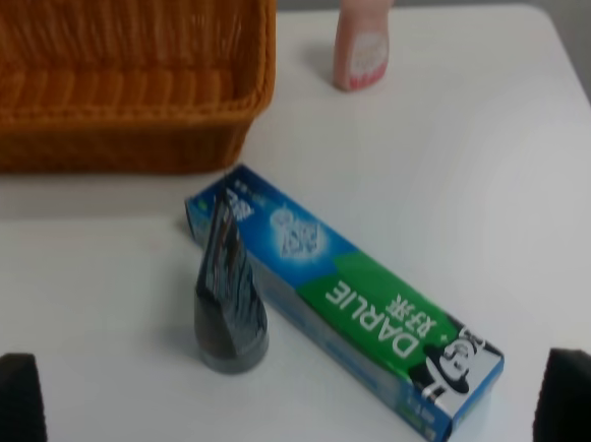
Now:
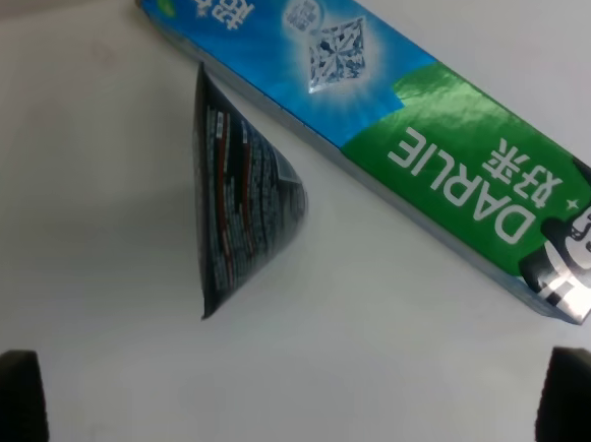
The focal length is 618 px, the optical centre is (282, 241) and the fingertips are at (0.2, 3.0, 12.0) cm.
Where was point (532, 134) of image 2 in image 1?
[417, 293]
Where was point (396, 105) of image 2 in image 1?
[333, 268]
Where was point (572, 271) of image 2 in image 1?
[445, 379]
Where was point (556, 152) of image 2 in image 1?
[433, 306]
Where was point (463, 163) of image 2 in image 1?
[373, 304]
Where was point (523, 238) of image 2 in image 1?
[411, 354]
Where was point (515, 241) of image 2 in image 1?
[405, 355]
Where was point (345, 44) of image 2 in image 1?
[306, 235]
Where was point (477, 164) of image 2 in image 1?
[382, 306]
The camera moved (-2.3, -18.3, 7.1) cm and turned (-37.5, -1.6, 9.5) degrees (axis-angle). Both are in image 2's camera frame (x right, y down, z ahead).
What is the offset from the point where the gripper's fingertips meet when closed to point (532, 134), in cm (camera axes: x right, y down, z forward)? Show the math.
Same point in image 1: (417, 293)
Lens distortion: small
With the camera's turn undone = (417, 293) rotated by (37.5, 1.6, -9.5) degrees = (433, -188)
Shift in y = -188 - 134 = -322 px
Pixels from centre = -188 - 241 = -429 px
Depth = (focal length · move down - pixels from centre · move ahead) / shift = (618 · (-18.3) - (-429) · 7.1) / (-322) = (-11309.4 - (-3045.9)) / (-322) = -8263.5 / (-322) = 25.7 cm
Right of the camera ≈ 10.2 cm
Down from the camera ≈ -4.4 cm
From the fingertips = (right, down, depth) - fingertips = (10.2, -4.4, 25.7) - (0.2, 3.0, 12.0) = (10.0, -7.4, 13.7) cm
Would the fingertips close on that exact spot? no
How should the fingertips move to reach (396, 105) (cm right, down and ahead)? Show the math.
Same point in image 1: (333, 268)
Lens distortion: small
With the camera's turn undone = (333, 268) rotated by (37.5, 1.6, -9.5) degrees = (329, -204)
Shift in y = -204 - 105 = -309 px
Pixels from centre = -204 - 241 = -445 px
Depth = (focal length · move down - pixels from centre · move ahead) / shift = (618 · (-18.3) - (-445) · 7.1) / (-309) = (-11309.4 - (-3159.5)) / (-309) = -8149.9 / (-309) = 26.4 cm
Right of the camera = (x - centre x) · depth / focal length = (396 - 282) · 26.4 / 618 = 4.9 cm
Down from the camera = (y - centre y) · depth / focal length = (105 - 241) · 26.4 / 618 = -5.8 cm
From the fingertips = (right, down, depth) - fingertips = (4.9, -5.8, 26.4) - (0.2, 3.0, 12.0) = (4.7, -8.8, 14.4) cm
Would the fingertips close on that exact spot? no
